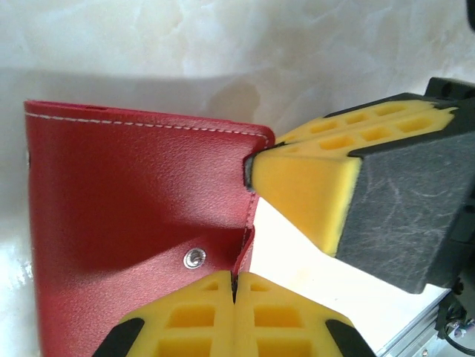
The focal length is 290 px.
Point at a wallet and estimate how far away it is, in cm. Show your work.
Pixel: (142, 207)
Edges: (31, 227), (251, 247)
Size in pixels = √((251 − 31)² + (247 − 227)²) = 221 px
Physical size ≈ 7.3 cm
Distance from the camera = focal length × physical size / size in pixels = 290 × 7.3 / 221 = 9.6 cm
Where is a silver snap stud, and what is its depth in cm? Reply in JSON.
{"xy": [194, 259], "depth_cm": 11.5}
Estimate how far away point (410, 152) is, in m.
0.076
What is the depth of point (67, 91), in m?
0.091
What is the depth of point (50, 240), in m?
0.089
